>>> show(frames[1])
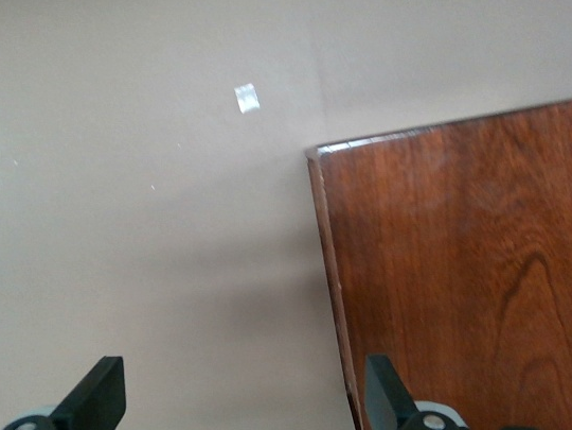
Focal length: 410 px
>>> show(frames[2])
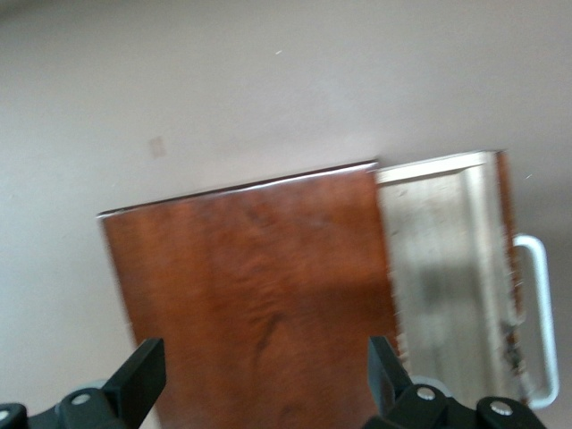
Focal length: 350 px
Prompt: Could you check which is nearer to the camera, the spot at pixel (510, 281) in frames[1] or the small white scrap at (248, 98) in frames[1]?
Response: The spot at pixel (510, 281) in frames[1]

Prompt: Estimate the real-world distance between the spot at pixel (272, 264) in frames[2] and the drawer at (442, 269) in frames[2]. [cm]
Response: 17.6 cm

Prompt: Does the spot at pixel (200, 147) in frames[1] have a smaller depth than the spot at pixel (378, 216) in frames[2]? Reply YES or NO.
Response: NO

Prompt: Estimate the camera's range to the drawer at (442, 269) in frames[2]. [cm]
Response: 34.5 cm

